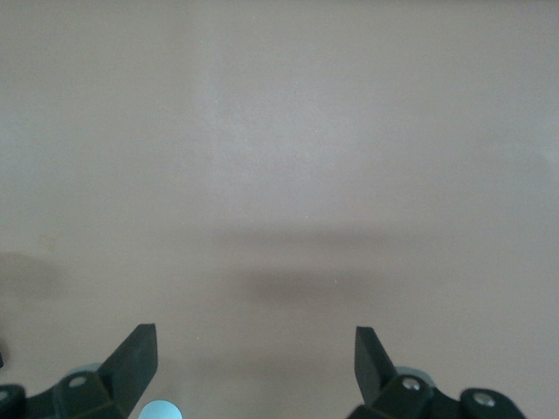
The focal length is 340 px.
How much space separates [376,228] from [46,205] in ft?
1.811

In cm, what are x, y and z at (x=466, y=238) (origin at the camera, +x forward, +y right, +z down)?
(55.3, 30.5, 4.6)

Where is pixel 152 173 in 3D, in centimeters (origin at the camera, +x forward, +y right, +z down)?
(55.5, -21.3, -6.2)

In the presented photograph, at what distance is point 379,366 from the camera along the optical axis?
115 mm

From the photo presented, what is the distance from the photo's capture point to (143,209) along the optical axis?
0.561 m

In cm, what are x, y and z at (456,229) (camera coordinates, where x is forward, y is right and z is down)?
(55.2, 28.7, 3.0)

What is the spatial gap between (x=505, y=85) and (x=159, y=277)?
0.642 m

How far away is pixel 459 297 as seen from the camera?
56.3 cm

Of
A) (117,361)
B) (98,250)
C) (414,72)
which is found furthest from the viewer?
(98,250)

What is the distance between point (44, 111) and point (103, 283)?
300 mm

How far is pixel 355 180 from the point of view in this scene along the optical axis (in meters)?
0.549

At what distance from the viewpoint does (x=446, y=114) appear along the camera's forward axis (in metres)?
0.536

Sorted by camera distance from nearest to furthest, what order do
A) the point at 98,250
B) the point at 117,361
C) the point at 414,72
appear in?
the point at 117,361
the point at 414,72
the point at 98,250

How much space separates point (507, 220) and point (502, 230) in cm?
1.8

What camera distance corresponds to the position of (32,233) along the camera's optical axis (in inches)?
22.40

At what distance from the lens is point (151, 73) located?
54.0cm

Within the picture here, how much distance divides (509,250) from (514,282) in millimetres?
54

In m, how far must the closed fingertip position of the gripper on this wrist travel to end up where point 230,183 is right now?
0.410

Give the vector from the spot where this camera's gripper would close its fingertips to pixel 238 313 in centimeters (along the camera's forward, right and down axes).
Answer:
(41.1, -6.4, 11.6)

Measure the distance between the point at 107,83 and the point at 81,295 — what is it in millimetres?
360

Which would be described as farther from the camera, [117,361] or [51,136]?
[51,136]

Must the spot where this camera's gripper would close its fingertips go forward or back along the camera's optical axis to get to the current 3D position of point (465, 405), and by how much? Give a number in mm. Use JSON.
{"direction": "back", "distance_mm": 68}

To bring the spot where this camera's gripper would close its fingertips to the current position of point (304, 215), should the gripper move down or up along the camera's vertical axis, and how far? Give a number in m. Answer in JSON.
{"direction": "up", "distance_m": 0.053}

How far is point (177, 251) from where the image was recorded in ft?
1.859

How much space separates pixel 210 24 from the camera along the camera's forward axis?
1.740 feet

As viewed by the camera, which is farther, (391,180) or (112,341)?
(112,341)

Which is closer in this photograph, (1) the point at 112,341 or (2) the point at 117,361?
(2) the point at 117,361
